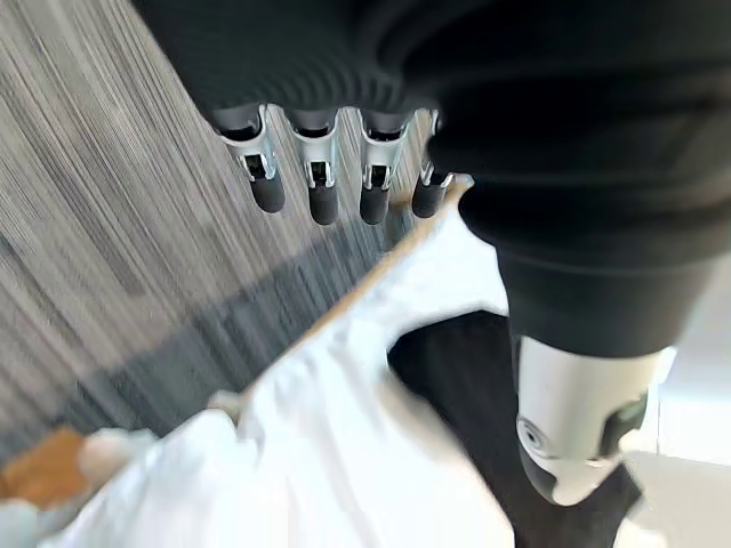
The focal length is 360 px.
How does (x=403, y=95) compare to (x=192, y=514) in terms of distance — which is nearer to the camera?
(x=403, y=95)

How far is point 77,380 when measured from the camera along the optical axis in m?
0.534

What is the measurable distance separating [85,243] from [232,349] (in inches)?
12.39

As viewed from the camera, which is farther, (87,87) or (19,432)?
(87,87)

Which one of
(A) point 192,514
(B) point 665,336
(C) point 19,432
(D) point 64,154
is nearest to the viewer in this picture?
(B) point 665,336

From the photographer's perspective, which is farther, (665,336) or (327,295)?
(327,295)

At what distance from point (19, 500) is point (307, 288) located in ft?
2.092

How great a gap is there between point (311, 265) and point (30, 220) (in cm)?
54.6

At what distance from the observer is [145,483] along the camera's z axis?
0.262 metres

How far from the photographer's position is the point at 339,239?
104.1 centimetres

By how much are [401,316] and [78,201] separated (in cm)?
52.1

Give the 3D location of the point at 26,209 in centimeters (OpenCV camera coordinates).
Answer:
(-48.2, -11.8, 49.5)

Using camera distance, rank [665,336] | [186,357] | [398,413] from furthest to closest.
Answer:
1. [186,357]
2. [398,413]
3. [665,336]

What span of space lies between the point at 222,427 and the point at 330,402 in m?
0.098

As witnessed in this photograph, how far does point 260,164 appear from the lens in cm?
14.1

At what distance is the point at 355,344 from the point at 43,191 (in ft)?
1.651

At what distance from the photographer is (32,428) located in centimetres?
48.8

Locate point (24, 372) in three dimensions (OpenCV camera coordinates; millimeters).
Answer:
(-476, 107, 485)

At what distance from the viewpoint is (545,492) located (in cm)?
9.4

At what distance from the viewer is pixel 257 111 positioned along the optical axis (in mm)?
105

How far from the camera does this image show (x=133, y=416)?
1.950 ft

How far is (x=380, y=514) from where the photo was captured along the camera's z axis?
0.252 meters

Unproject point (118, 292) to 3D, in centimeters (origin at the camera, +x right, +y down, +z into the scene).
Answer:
(-41.5, -0.2, 58.4)
